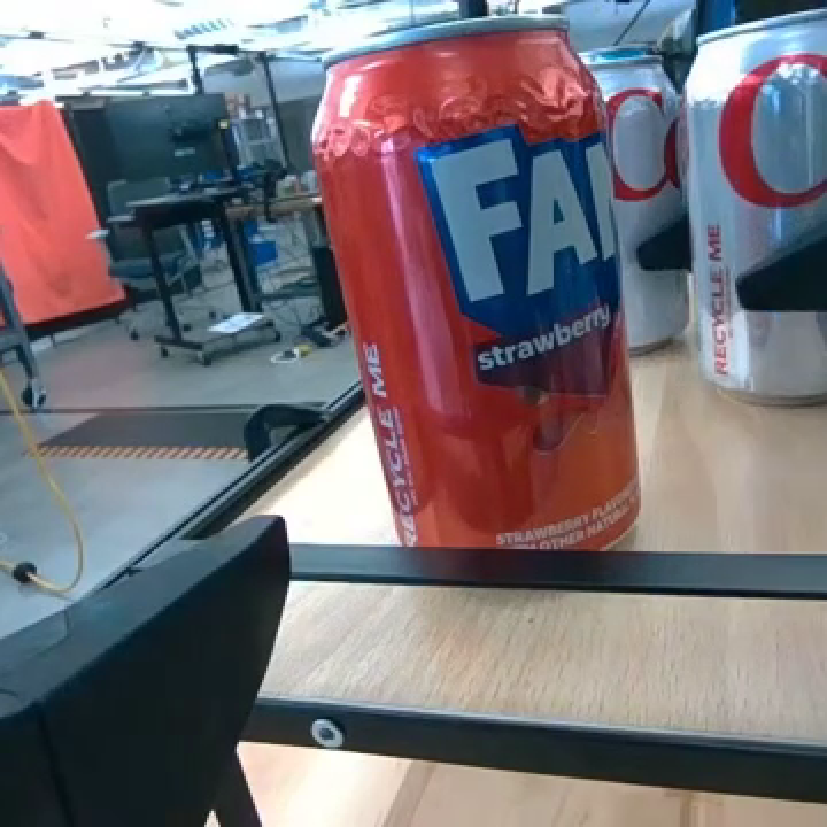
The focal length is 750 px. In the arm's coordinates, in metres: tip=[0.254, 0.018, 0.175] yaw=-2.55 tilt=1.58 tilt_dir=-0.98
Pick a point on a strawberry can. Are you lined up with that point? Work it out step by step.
Strawberry can: at (485, 290)
Where the gripper would land if lowered straight down: (594, 774)
Error right in the image: about -0.012 m
Error up in the image: about 0.079 m
Image right, in the arm's axes = (cos(yaw), sin(yaw)) = (cos(-2.55), sin(-2.55)) = (-0.830, -0.558)
Image up, in the arm's axes = (-sin(yaw), cos(yaw)) = (0.558, -0.830)
Move = error right * image right + error up * image up = -0.012 * (-0.830, -0.558) + 0.079 * (0.558, -0.830) = (0.054, -0.059) m
Target = tip + move = (0.254, 0.018) + (0.054, -0.059) = (0.308, -0.041) m
Distance to move = sqrt(0.054^2 + (-0.059)^2) = 0.080 m
Lined up (within 0.02 m)? 0.080 >= 0.02, so no
